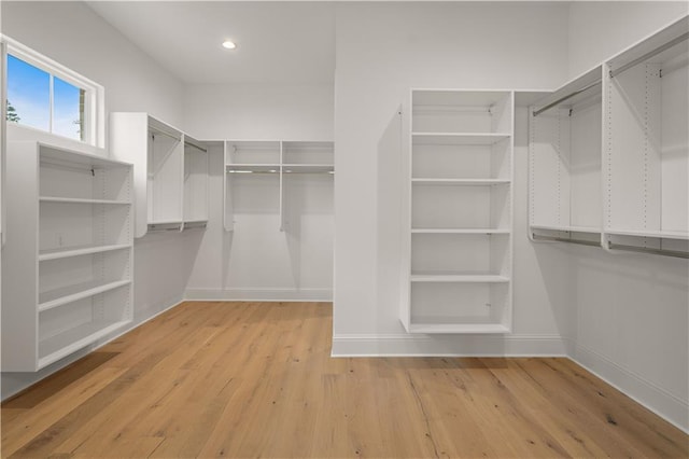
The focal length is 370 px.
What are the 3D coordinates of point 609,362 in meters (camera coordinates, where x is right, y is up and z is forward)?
(1.79, -0.90, 2.50)

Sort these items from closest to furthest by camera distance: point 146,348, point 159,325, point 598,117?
1. point 598,117
2. point 146,348
3. point 159,325

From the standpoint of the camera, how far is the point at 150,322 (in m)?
3.85

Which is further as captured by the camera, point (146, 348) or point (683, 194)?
point (146, 348)

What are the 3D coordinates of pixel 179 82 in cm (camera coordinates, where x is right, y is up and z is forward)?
(-207, 184, 464)

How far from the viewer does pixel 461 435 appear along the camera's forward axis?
1859 mm

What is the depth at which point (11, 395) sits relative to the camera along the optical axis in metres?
2.24

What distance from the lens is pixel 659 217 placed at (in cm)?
207

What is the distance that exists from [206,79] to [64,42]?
1912 millimetres

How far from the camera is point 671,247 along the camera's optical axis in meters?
2.03

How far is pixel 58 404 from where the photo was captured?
2.15 meters

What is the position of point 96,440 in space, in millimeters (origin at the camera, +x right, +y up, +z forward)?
(-1212, -1028, 1809)

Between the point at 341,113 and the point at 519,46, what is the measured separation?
1.51m

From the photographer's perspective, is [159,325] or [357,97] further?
[159,325]

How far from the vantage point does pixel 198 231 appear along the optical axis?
16.0 feet

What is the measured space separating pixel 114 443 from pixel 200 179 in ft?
11.8

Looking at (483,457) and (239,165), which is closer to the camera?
(483,457)

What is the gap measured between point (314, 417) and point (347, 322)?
98 centimetres

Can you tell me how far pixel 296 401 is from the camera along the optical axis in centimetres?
220

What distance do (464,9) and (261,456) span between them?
130 inches

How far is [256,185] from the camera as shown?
4.86 metres

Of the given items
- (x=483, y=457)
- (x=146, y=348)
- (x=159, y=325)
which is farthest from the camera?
(x=159, y=325)

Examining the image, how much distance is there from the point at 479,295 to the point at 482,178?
937 millimetres
